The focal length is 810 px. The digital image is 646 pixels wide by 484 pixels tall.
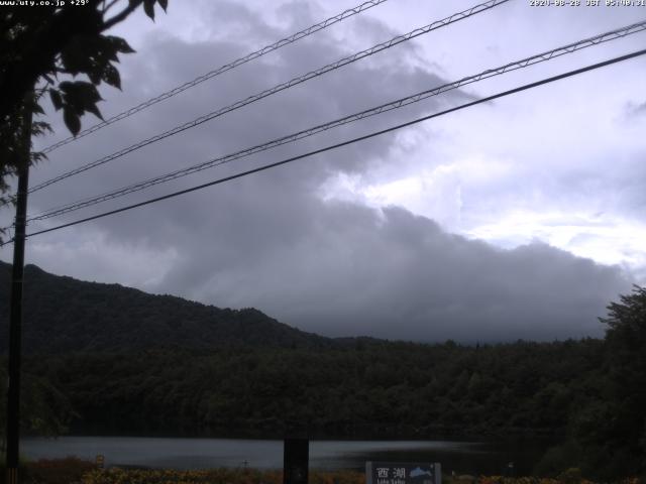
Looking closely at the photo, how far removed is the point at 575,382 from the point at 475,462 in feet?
84.6

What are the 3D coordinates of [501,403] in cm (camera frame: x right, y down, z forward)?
(1421, 1292, 6494)

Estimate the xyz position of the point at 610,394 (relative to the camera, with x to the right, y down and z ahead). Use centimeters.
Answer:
(976, 520, 2767)

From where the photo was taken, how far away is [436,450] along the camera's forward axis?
143ft

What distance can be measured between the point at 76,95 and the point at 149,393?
225 ft

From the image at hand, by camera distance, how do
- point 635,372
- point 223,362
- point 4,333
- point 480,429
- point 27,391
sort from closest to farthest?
point 27,391 → point 635,372 → point 4,333 → point 480,429 → point 223,362

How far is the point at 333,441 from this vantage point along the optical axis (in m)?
53.5

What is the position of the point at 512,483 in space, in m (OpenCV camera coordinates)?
(4.19, 5.35, 18.03)

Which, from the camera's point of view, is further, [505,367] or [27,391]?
[505,367]

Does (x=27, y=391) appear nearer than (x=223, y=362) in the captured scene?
Yes

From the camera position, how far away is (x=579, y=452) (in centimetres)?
2956

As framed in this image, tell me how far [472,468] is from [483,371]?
3708 centimetres

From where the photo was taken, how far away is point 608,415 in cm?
2731

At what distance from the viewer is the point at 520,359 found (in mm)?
70938

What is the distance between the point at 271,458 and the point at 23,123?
33.9 m

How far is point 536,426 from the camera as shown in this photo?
59969 millimetres

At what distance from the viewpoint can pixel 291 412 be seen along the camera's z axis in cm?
6762

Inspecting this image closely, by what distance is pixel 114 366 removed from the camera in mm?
65375

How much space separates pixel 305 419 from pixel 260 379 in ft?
17.0

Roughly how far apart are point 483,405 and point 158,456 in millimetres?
35927

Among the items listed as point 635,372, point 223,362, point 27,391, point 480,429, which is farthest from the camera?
point 223,362

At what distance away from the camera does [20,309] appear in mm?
15820

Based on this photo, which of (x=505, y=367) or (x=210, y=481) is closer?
(x=210, y=481)
